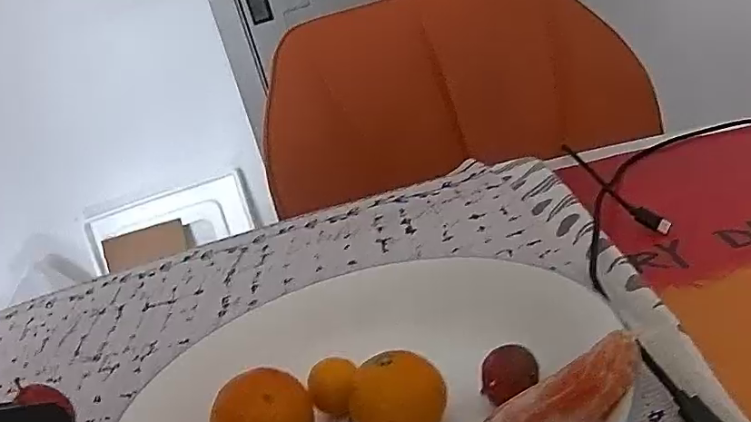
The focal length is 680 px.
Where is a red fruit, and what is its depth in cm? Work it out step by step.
Location: (509, 367)
Edges: (482, 387), (533, 356)
Size in the image = sqrt((533 - 482)^2 + (387 - 356)^2) = 60 px
True size: about 2.3 cm
Depth = focal length * true size / size in the image = 680 * 2.3 / 60 = 26.1 cm
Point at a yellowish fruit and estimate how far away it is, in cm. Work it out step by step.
Location: (398, 392)
Edges: (350, 396), (446, 396)
Size in the image = 446 - 350 = 96 px
True size: about 3.6 cm
Depth = focal length * true size / size in the image = 680 * 3.6 / 96 = 25.5 cm
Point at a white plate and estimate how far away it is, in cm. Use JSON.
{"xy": [449, 309], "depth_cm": 31.0}
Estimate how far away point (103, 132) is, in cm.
173.9
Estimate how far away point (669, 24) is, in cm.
106.5
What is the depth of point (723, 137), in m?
0.477
